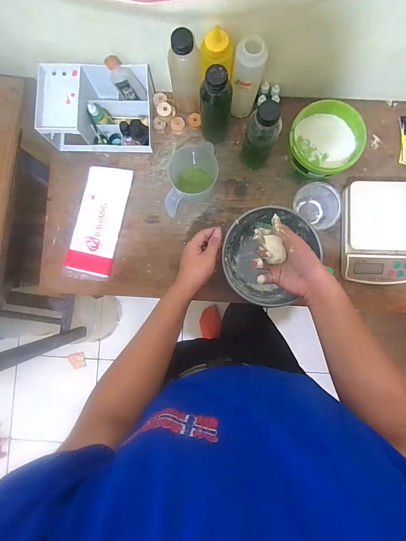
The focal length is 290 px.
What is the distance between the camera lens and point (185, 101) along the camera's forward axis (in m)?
0.661

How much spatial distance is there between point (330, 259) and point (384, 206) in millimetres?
157

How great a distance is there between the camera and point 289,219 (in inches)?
23.81

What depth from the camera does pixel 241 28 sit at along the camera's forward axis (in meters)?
0.543

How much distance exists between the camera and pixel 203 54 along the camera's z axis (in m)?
0.543

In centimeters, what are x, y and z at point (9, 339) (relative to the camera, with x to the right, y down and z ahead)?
(-85.6, 30.4, 129.8)

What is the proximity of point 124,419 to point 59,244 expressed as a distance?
45.7cm

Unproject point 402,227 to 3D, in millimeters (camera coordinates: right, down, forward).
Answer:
(436, -95, 641)

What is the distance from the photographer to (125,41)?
0.597 meters

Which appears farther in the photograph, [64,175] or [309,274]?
[64,175]

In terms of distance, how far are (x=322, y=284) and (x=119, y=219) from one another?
46.3 centimetres

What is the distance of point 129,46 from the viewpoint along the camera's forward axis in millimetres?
608

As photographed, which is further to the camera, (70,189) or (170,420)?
(70,189)

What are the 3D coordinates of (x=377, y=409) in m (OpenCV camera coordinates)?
(0.243, 0.194, 0.409)

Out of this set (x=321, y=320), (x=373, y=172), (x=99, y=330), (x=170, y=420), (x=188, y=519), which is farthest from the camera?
(x=99, y=330)

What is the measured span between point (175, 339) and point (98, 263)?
299 millimetres

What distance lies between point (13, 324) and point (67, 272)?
0.849 m

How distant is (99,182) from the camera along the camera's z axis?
68.6cm

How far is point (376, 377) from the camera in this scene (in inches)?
16.48

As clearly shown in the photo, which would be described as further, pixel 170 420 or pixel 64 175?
pixel 64 175

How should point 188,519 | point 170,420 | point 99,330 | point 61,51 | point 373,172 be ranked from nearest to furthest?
1. point 188,519
2. point 170,420
3. point 61,51
4. point 373,172
5. point 99,330

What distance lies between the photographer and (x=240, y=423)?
0.991ft

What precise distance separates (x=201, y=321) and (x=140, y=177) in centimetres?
81.9
